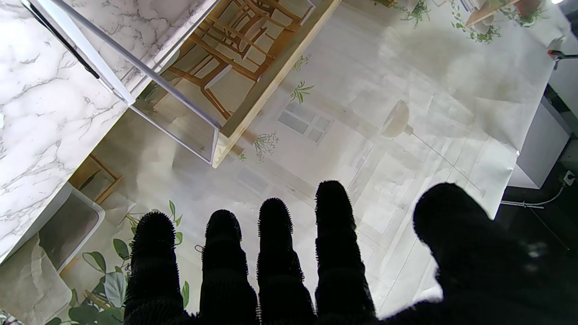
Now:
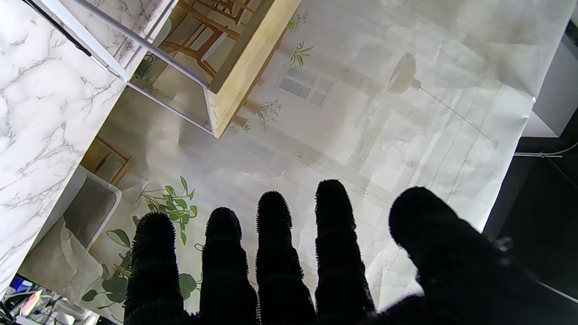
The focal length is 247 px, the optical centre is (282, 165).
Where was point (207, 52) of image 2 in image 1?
[211, 81]
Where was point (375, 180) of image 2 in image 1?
[366, 220]
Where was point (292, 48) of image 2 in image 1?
[293, 85]
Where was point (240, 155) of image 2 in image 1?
[232, 183]
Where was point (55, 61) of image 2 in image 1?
[62, 81]
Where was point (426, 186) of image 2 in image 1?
hidden
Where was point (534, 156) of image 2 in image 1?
[518, 205]
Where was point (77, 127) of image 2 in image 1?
[72, 145]
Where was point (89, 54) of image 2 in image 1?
[97, 76]
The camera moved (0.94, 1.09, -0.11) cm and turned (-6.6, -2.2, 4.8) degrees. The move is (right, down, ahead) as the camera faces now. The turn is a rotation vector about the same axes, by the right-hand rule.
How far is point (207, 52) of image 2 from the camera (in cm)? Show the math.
Same point in image 1: (211, 81)
Lens distortion: small
Without the rotation = (211, 81) rotated by (6.6, 2.2, -4.8) degrees = (210, 55)
Disparity in x = 210 − 207 = 3 px, too small to triangulate
Depth ≈ 76.2 cm
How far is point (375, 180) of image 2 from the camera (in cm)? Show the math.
Same point in image 1: (366, 220)
Lens distortion: small
Without the rotation = (366, 220) rotated by (6.6, 2.2, -4.8) degrees = (378, 184)
Disparity in y = 184 − 180 = 4 px, too small to triangulate
Depth ≈ 71.9 cm
